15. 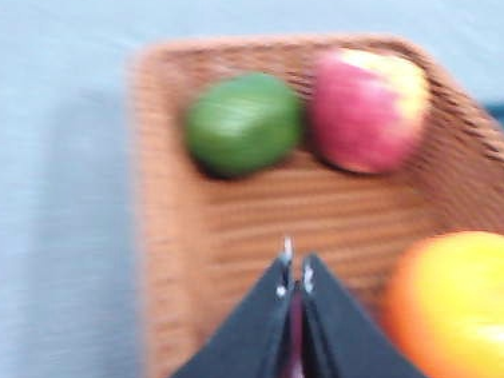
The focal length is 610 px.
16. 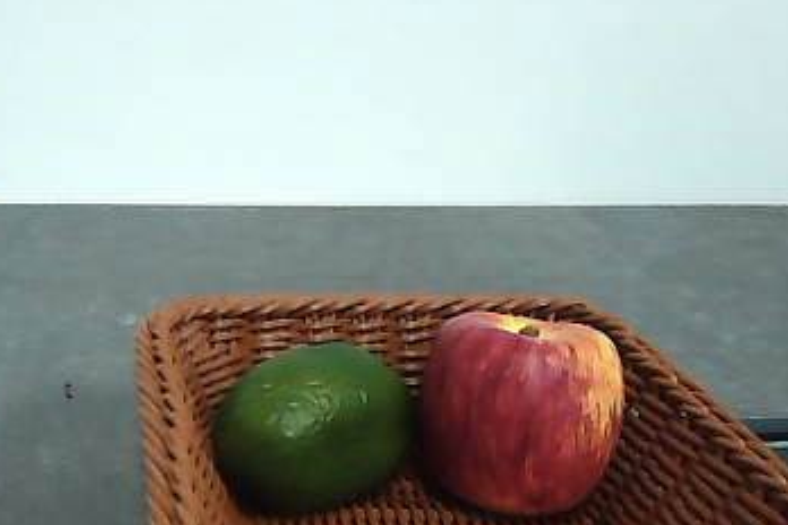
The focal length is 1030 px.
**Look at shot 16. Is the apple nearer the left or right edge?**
Right

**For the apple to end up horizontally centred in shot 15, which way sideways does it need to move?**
Left

